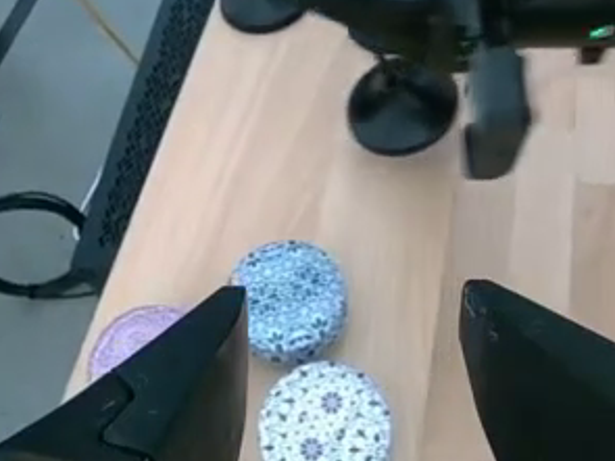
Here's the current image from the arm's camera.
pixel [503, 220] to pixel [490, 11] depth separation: 268 millimeters
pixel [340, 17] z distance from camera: 324 millimeters
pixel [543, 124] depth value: 602 millimeters
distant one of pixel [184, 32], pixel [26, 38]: Pixel [26, 38]
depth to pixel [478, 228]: 561 millimeters
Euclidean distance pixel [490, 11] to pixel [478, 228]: 289 millimeters
